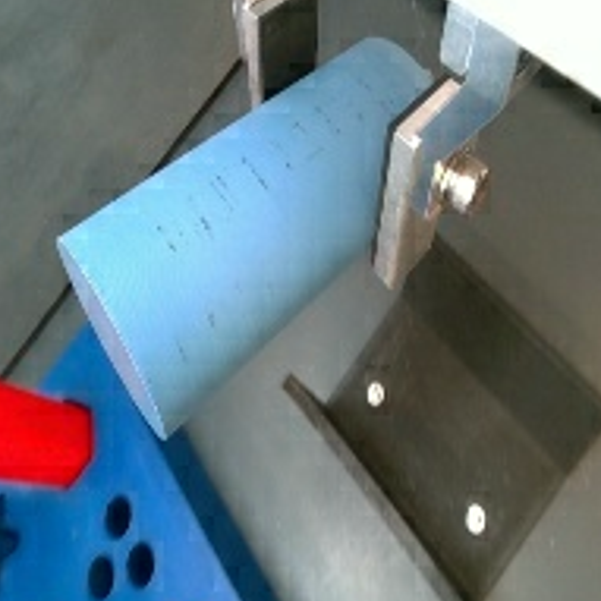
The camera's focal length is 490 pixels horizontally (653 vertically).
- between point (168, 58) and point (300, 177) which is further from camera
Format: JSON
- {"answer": "point (168, 58)"}
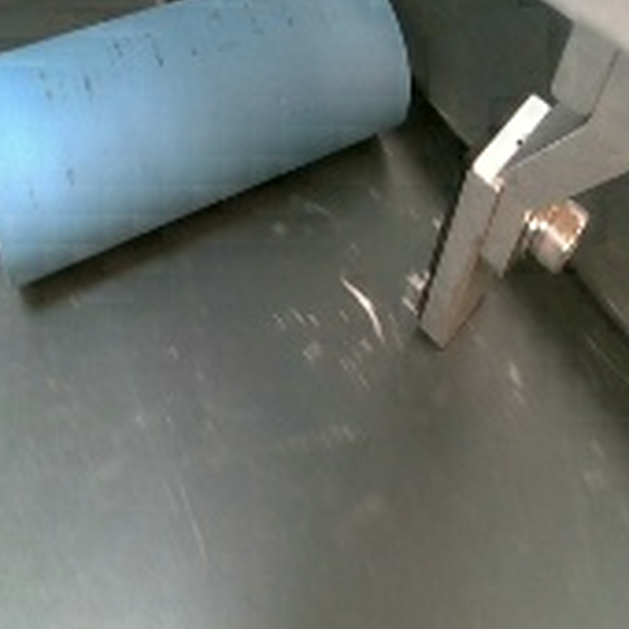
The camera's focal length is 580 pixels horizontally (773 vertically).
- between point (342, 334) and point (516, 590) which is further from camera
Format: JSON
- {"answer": "point (342, 334)"}
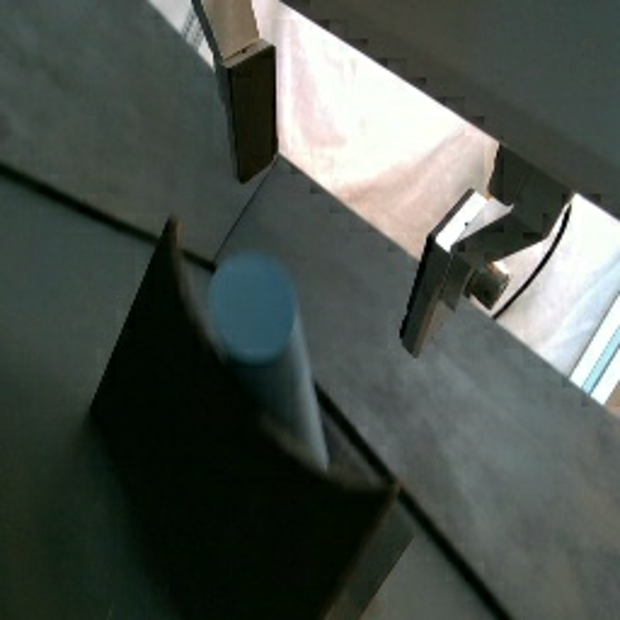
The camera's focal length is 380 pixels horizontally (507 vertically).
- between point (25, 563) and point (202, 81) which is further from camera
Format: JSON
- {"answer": "point (202, 81)"}
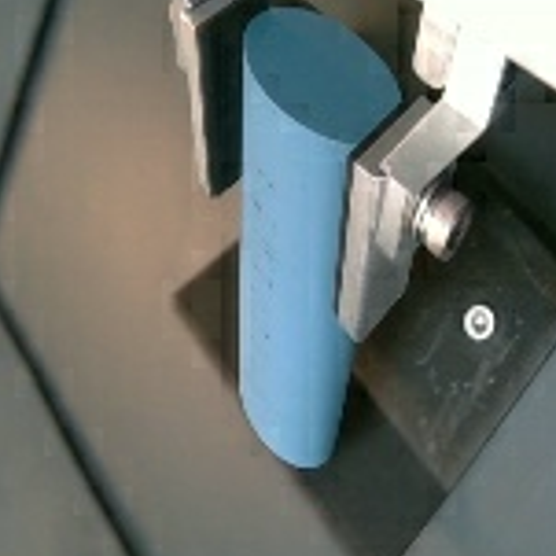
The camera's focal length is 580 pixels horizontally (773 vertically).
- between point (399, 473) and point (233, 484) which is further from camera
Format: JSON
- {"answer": "point (233, 484)"}
